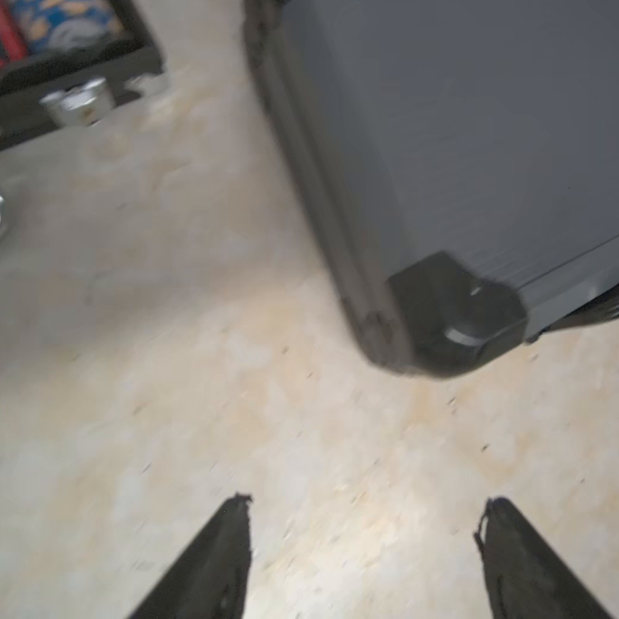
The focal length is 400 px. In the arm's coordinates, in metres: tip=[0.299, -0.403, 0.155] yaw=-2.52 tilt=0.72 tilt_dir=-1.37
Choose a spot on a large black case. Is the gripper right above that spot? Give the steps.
Large black case: at (542, 92)
Where the gripper would land: (266, 412)
Gap right in the picture ~ 0.106 m
Gap up in the picture ~ 0.141 m
Picture right, in the arm's axes = (cos(yaw), sin(yaw)) = (cos(-2.52), sin(-2.52)) = (-0.813, -0.582)
Picture up, in the arm's axes = (-sin(yaw), cos(yaw)) = (0.582, -0.813)
Move = gap right * picture right + gap up * picture up = 0.106 * (-0.813, -0.582) + 0.141 * (0.582, -0.813) = (-0.004, -0.176) m
Target = tip + move = (0.299, -0.403) + (-0.004, -0.176) = (0.295, -0.579) m
Distance to move = sqrt((-0.004)**2 + (-0.176)**2) = 0.176 m
Lined up (within 0.02 m)? 0.176 >= 0.02, so no
